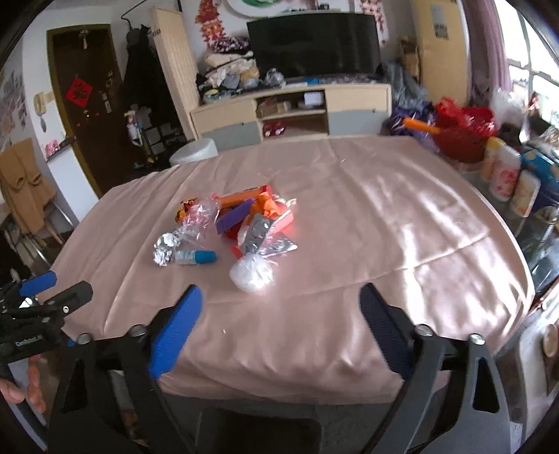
Prompt: Under 100 centimeters from the camera, pixel (x=163, y=129)?
Response: No

Prompt: Tell me the distance between the white plastic wad @ (x=252, y=274) and pixel (x=161, y=292). Tell me briefly.
Response: Somewhere around 14.1 centimeters.

Prompt: please estimate depth for pixel (x=268, y=165)
Tell me briefly.
Response: About 46.3 centimeters from the camera.

Prompt: What's the distance to pixel (x=114, y=123) from the camera position? Answer in a sentence.
Response: That's 165.5 centimeters.

